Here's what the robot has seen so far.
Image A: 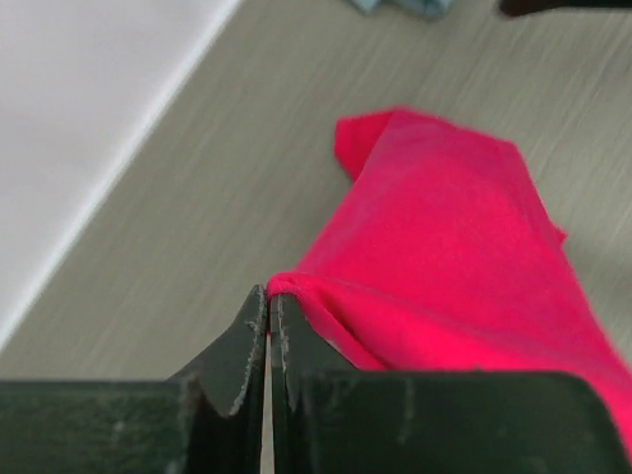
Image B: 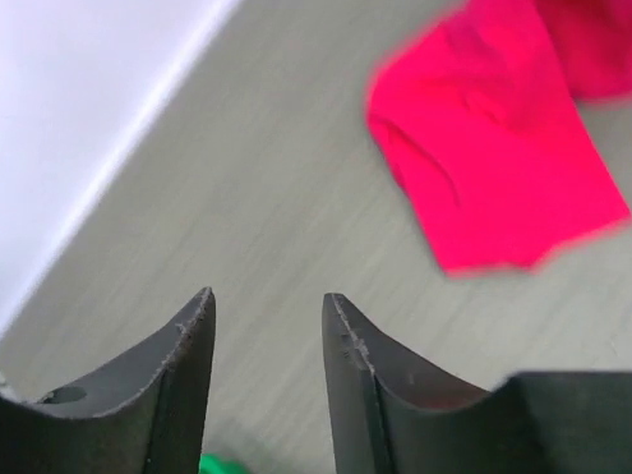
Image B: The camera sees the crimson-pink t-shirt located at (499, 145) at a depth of 0.48 m.
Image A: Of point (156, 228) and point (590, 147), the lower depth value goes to point (590, 147).
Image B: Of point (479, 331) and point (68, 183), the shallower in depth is point (479, 331).
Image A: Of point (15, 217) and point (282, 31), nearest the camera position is point (15, 217).
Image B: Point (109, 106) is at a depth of 0.63 m.
